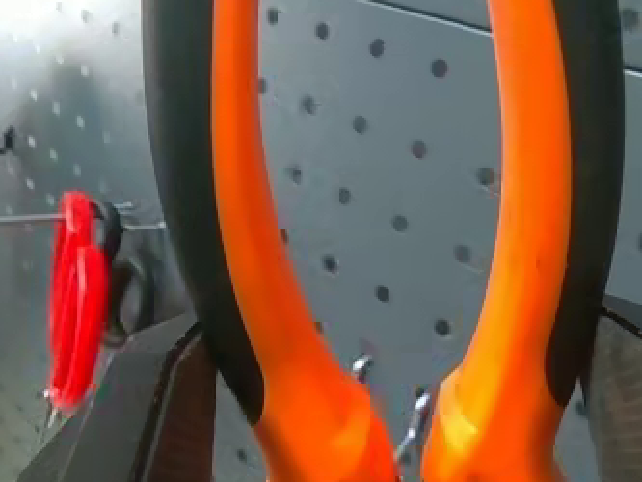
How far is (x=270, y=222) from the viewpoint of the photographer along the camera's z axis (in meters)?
0.089

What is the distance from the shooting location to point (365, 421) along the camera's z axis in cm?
9.6

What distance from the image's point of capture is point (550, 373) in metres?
0.089

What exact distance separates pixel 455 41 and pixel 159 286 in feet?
0.577

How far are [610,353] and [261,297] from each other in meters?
0.042

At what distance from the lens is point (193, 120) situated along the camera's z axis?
0.081 meters

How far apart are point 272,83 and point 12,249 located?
0.242 meters

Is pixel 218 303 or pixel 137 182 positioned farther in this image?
pixel 137 182

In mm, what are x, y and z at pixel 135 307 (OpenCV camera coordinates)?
(-80, 29, 331)

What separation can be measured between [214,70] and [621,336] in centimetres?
5.5

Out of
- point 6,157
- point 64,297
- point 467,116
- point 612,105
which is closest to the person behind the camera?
point 612,105

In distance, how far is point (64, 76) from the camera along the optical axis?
0.373 meters

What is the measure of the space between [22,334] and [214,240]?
397mm

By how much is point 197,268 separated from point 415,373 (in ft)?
0.531

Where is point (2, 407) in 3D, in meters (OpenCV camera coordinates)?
(-0.202, 0.106, 0.478)

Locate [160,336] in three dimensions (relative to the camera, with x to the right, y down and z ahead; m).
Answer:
(-0.019, 0.012, 0.091)

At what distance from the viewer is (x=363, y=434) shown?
0.308ft

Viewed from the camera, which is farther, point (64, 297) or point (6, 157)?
point (6, 157)

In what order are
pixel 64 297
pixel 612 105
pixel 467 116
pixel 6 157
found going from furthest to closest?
pixel 6 157 > pixel 64 297 > pixel 467 116 > pixel 612 105

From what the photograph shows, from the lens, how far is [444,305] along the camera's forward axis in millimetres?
226

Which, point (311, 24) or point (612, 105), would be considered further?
point (311, 24)

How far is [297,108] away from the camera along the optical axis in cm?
26.0

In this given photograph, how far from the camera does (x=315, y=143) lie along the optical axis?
256mm
